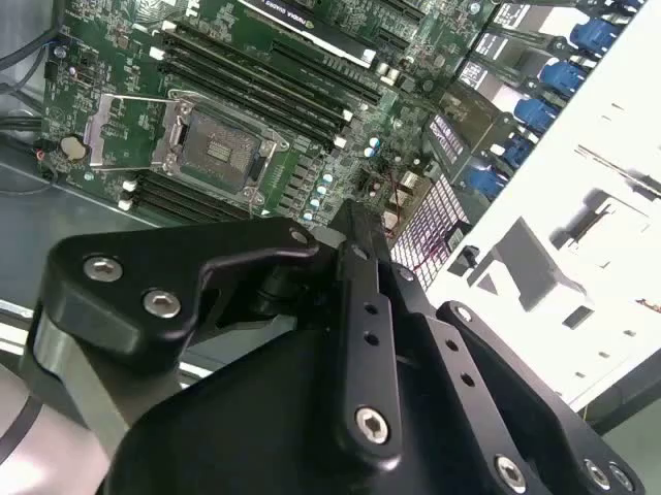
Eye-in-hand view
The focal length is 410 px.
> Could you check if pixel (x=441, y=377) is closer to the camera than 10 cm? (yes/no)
Yes
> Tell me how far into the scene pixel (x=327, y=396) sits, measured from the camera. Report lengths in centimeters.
About 6.8 cm
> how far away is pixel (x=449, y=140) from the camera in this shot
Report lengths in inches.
About 10.4 in
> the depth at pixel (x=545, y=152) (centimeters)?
About 18.4 cm
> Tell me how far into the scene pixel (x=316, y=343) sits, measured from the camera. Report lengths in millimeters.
About 87 mm
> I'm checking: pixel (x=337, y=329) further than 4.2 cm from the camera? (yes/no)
Yes
